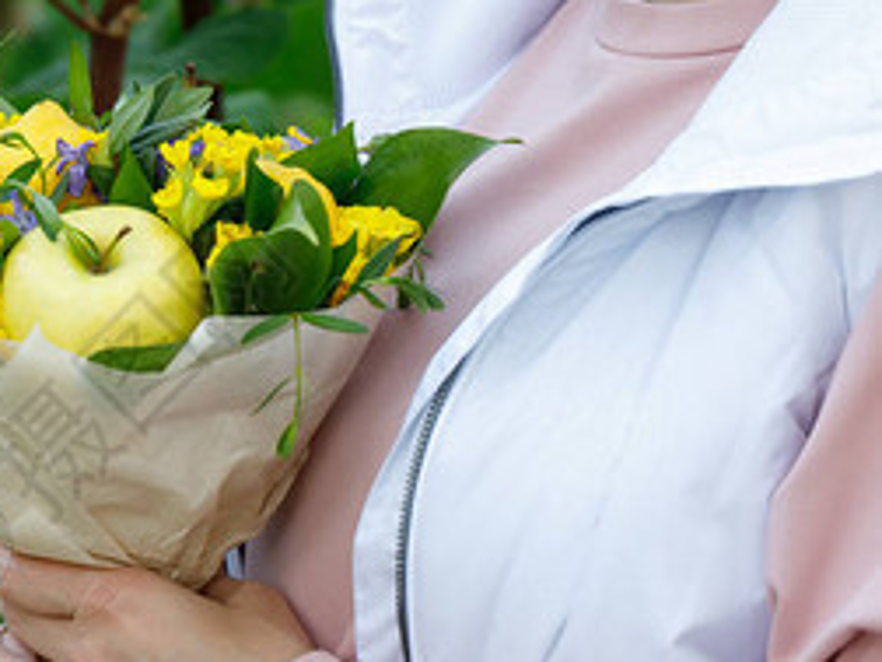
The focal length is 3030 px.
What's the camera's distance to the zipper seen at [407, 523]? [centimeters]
122.4 cm.
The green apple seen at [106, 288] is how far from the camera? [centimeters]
115.8 cm.
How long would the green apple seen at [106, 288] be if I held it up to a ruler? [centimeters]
7.7 cm.
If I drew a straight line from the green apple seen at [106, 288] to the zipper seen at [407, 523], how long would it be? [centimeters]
16.6 cm.
